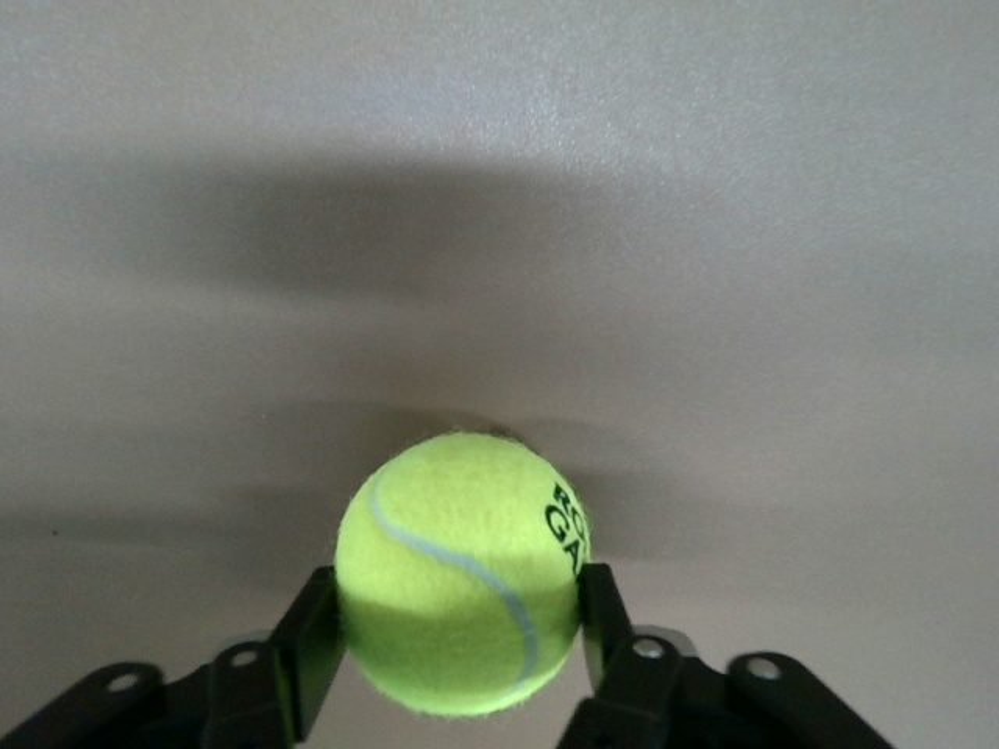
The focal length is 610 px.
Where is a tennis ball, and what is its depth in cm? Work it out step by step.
Position in the image: (462, 542)
Edge pixels: (437, 713), (481, 434)
Apparent size = sqrt((481 - 437)**2 + (713 - 434)**2) = 282 px
Physical size ~ 6.5 cm
Depth = focal length * physical size / apparent size = 610 * 6.5 / 282 = 14.1 cm
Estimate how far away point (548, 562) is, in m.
0.137
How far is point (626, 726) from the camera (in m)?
0.087
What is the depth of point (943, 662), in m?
0.200
